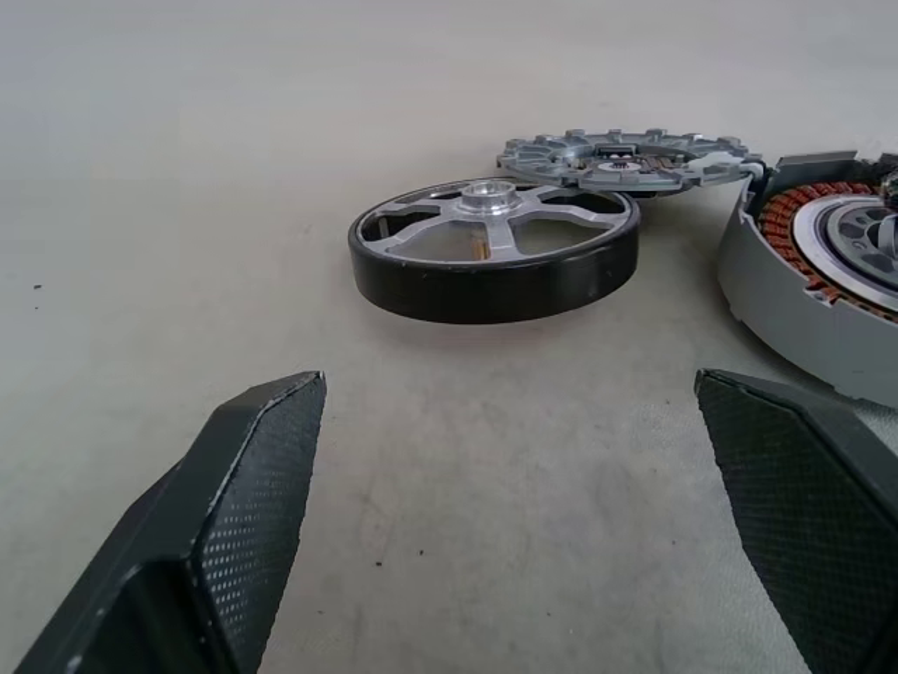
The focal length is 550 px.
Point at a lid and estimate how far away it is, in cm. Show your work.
Location: (615, 160)
Edge pixels: (497, 160), (758, 160)
Apparent span = 758 - 497 = 261 px
Real span: about 8.9 cm
Depth = focal length * real span / apparent span = 550 * 8.9 / 261 = 18.8 cm
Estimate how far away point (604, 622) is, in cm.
10.8
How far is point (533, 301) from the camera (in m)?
0.141
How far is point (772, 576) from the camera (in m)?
0.077
